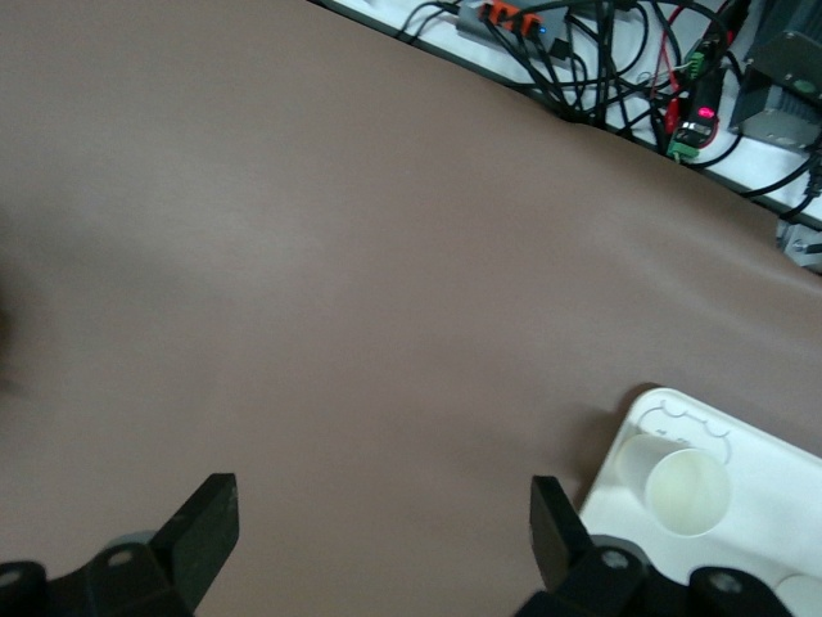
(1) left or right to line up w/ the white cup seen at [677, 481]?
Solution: Right.
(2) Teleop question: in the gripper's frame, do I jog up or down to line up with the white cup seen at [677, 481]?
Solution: Down.
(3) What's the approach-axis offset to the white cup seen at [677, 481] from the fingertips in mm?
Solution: 249 mm.
